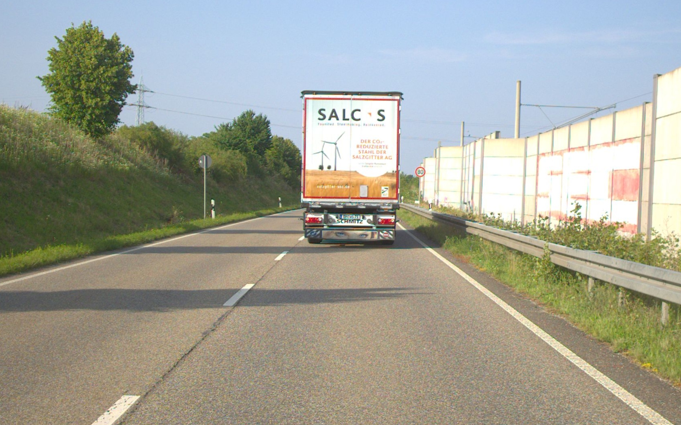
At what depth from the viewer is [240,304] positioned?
58.6 ft

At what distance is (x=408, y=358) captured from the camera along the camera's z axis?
1252 centimetres

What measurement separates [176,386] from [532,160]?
64313 millimetres

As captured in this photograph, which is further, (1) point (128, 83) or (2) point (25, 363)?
(1) point (128, 83)

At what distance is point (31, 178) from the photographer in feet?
147

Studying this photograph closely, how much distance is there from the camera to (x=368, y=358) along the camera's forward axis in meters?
12.5

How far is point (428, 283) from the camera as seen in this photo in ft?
74.3

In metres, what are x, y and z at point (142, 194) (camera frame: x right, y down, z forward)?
(-8.55, -0.79, 60.26)

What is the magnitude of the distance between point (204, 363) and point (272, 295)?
7.78 m

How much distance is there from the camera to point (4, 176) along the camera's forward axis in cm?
4184

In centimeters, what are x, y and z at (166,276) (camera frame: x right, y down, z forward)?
(-287, 105, 2298)

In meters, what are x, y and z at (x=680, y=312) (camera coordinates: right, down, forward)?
(3.45, 1.00, 14.03)

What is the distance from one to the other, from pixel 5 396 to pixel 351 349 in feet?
13.5

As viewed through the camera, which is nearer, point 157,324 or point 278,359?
point 278,359

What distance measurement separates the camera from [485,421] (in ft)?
29.9

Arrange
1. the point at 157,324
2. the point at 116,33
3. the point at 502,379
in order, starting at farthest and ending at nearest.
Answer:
the point at 116,33 > the point at 157,324 > the point at 502,379

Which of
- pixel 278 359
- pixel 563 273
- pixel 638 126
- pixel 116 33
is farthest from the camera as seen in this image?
pixel 116 33

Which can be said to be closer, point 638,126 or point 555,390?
point 555,390

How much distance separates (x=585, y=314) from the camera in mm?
16068

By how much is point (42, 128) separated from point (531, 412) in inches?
1953

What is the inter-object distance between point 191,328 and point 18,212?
23531mm

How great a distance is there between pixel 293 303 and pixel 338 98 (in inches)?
673

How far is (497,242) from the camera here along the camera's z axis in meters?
33.7
